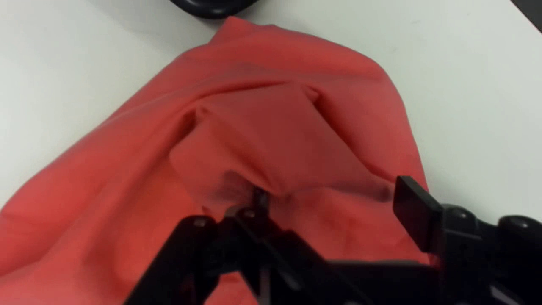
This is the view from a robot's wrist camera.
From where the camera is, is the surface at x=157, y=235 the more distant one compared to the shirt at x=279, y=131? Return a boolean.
True
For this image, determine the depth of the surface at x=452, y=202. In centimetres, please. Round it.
31 cm
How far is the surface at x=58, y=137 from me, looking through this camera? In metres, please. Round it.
0.21 m
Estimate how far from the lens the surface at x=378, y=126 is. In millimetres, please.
191 mm
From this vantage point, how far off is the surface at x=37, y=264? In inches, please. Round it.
6 in
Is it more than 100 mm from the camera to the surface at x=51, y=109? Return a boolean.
True
